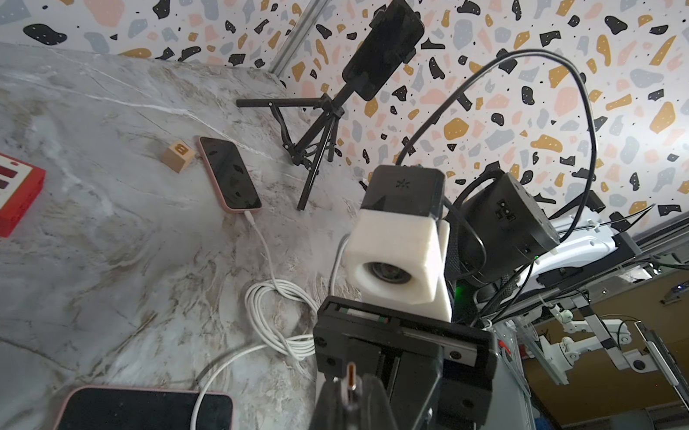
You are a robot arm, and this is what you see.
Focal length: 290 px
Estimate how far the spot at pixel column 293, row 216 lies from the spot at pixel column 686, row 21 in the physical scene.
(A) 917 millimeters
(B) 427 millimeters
A

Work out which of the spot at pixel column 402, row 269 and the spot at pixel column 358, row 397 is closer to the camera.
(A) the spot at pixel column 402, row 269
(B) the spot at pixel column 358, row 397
B

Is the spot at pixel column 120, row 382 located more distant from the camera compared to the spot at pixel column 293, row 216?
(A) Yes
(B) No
B

